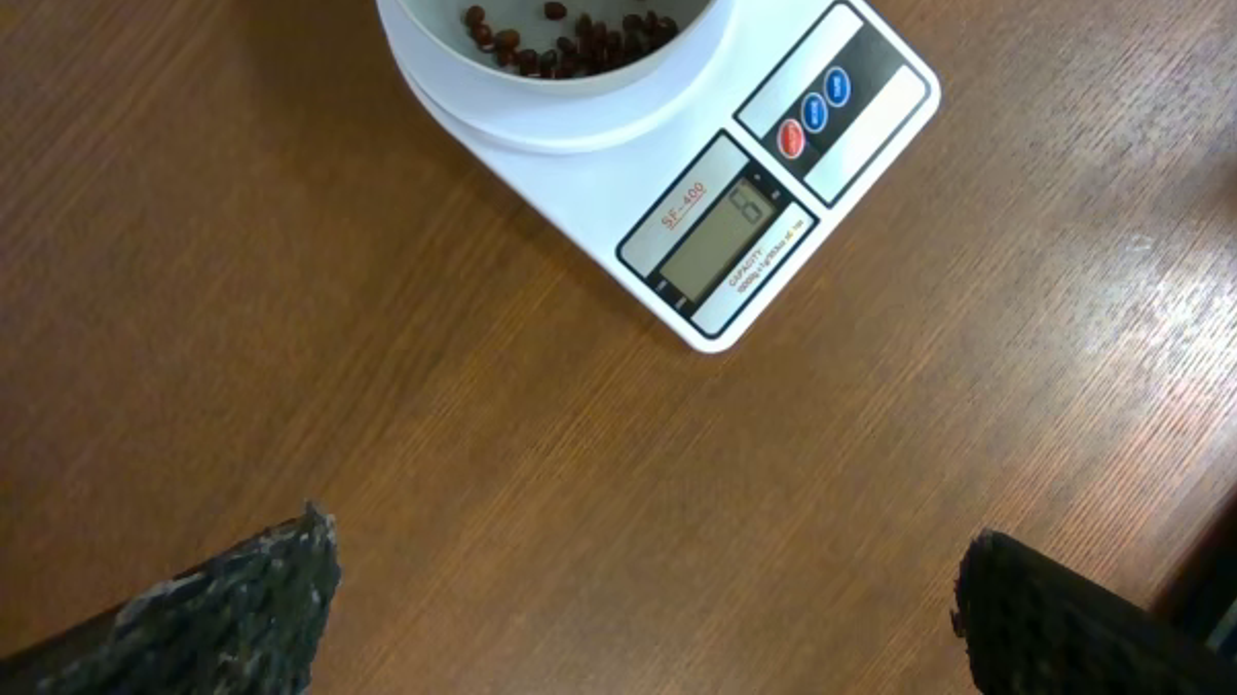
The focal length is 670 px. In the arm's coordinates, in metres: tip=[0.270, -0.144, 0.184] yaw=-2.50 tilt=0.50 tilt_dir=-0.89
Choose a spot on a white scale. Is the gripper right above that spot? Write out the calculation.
White scale: pixel (701, 179)
Where the gripper would land: (663, 424)
Error right in the image ≈ 0.014 m
Error up in the image ≈ 0.101 m
Image right, in the arm's axes = (cos(yaw), sin(yaw)) = (cos(-2.50), sin(-2.50)) = (-0.801, -0.598)
Image up, in the arm's axes = (-sin(yaw), cos(yaw)) = (0.598, -0.801)
Move = error right × image right + error up × image up = 0.014 × (-0.801, -0.598) + 0.101 × (0.598, -0.801) = (0.049, -0.089) m
Goal = tip + move = (0.270, -0.144) + (0.049, -0.089) = (0.319, -0.233) m
Length of the move = √(0.049² + (-0.089)²) = 0.102 m
Lined up (within 0.02 m)? 0.102 ≥ 0.02, so no
